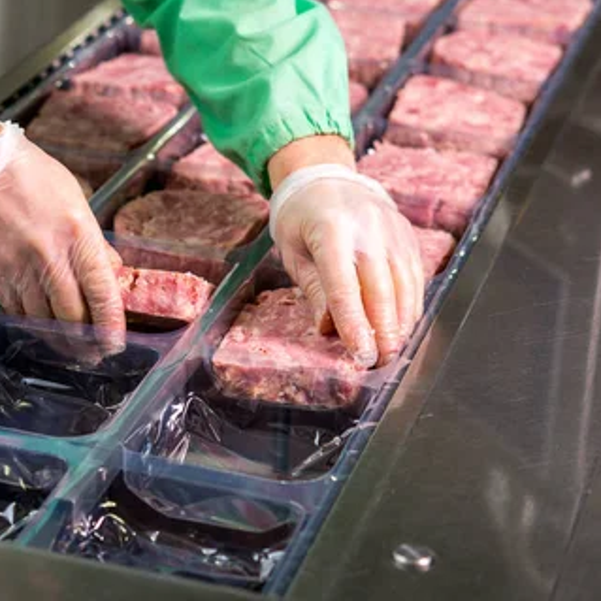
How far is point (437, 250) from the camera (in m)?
1.984
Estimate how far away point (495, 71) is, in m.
2.566
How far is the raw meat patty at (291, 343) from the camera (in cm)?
173.4
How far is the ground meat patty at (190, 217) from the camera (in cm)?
211.3
